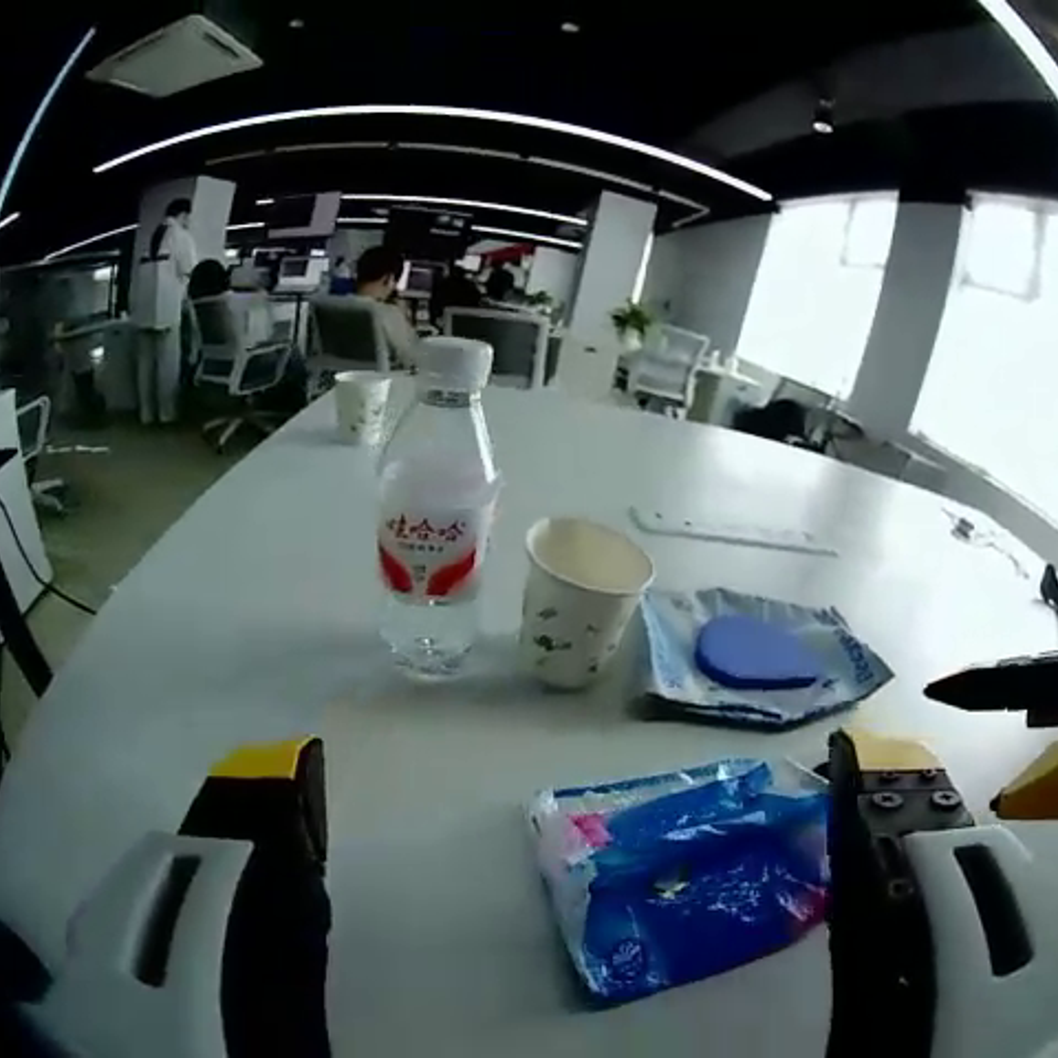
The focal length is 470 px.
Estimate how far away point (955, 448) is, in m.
1.878
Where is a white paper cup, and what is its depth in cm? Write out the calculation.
Position in the image: (571, 560)
Endpoints: (581, 685), (592, 522)
Apparent span = √((592 - 581)² + (685 - 522)²) = 163 px
Physical span ≈ 9.4 cm
Distance from the camera = focal length × physical span / apparent span = 470 × 9.4 / 163 = 27.1 cm
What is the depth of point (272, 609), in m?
0.257
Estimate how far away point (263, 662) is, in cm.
21.9
